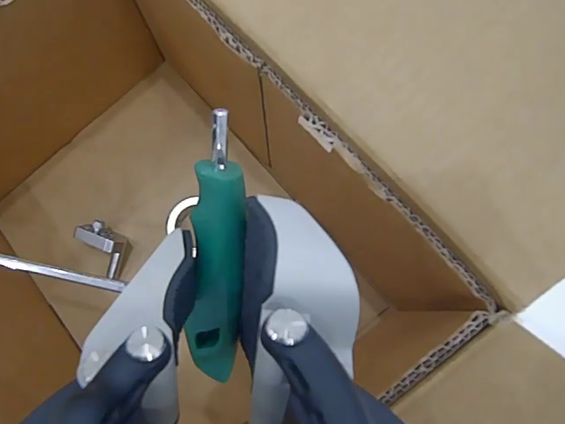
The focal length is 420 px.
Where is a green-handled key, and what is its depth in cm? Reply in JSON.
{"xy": [219, 213], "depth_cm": 11.5}
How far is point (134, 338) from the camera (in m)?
0.087
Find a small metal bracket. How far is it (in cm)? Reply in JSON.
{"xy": [95, 232], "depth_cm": 34.1}
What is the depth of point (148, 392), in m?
0.082
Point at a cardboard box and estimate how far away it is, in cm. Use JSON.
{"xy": [10, 59], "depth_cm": 27.9}
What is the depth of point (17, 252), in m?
0.376
